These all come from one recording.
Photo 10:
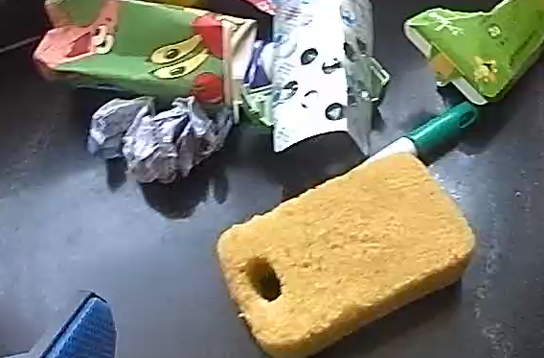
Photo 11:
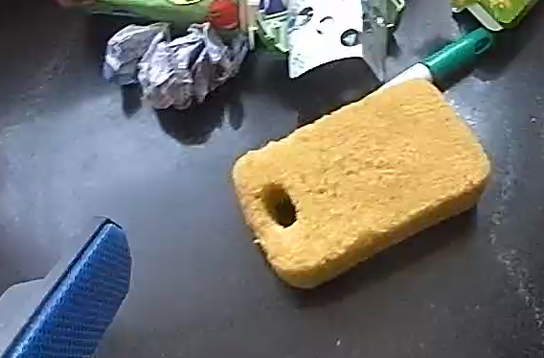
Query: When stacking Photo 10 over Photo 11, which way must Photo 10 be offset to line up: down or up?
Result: up
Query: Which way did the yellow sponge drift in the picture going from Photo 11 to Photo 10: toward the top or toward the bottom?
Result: toward the bottom
